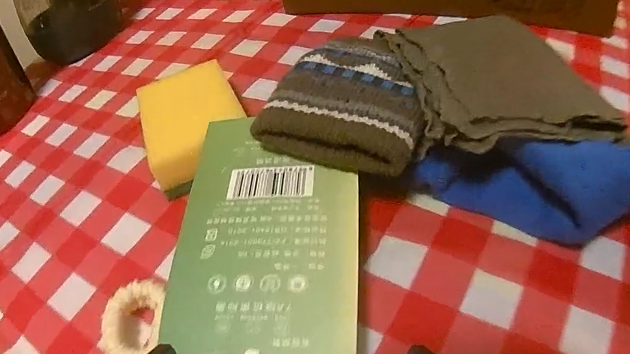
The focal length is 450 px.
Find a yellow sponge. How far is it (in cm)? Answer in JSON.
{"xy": [179, 105], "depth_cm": 29.9}
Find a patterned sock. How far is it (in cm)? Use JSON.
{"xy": [345, 108], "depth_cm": 23.0}
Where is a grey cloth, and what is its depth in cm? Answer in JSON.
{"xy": [485, 78], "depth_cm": 23.7}
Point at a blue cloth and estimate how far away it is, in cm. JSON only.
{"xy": [562, 192], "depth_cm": 19.6}
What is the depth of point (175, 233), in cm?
27.0
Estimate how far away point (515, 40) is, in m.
0.28
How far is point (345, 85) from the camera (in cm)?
24.3
